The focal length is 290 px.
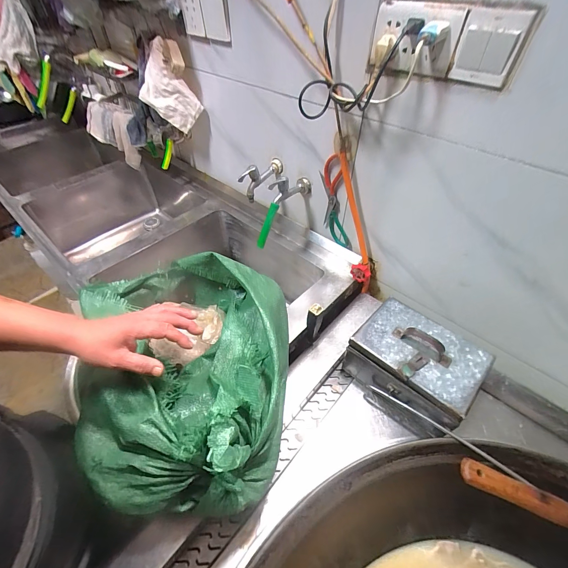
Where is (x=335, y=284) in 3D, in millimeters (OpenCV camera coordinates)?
(148, 2, 838)

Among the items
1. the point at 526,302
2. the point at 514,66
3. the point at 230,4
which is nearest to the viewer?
the point at 514,66

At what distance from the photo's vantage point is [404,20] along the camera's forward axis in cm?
46.1

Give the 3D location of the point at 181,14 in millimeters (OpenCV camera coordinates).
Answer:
(-282, -743, 807)

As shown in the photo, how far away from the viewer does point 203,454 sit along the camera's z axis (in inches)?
16.18

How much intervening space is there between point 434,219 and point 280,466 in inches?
24.31

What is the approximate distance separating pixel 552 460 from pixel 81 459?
2.626ft

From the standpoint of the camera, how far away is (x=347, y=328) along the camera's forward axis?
2.525 feet

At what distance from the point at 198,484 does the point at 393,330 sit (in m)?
0.471

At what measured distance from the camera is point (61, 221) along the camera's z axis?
4.291 ft

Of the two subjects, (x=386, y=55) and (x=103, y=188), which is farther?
(x=103, y=188)

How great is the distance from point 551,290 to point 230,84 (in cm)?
95.3

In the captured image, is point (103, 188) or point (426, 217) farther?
point (103, 188)

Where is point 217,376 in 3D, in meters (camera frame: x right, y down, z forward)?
(-0.114, 0.159, 0.502)

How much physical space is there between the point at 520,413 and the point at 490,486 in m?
0.280

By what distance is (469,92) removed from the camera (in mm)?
470

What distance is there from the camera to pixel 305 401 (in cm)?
67.3

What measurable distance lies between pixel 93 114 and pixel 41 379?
125.5 cm

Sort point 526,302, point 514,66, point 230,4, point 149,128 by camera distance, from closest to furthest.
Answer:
point 514,66, point 526,302, point 230,4, point 149,128

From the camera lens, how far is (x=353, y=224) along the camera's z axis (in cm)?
79.5

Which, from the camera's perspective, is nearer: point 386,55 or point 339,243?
point 386,55

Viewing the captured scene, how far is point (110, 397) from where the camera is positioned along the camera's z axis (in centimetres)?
44.9

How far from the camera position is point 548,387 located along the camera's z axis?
0.645 metres
